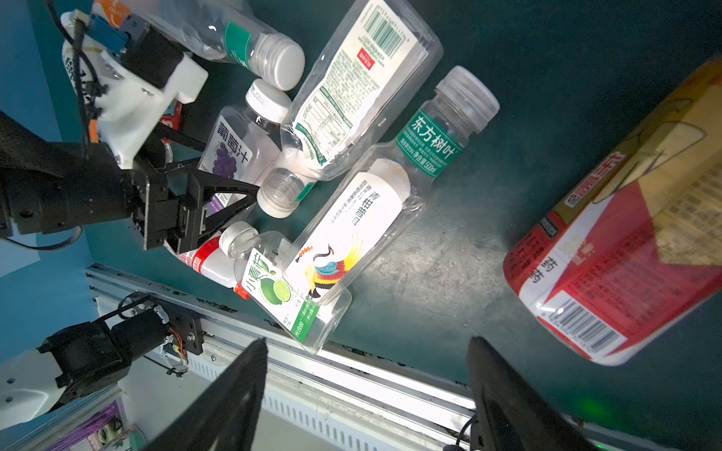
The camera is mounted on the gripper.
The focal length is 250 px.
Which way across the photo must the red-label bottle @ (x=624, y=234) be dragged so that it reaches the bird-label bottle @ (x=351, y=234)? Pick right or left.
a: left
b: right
a: left
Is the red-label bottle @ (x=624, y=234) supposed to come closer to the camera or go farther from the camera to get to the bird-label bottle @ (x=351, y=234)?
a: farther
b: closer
a: farther
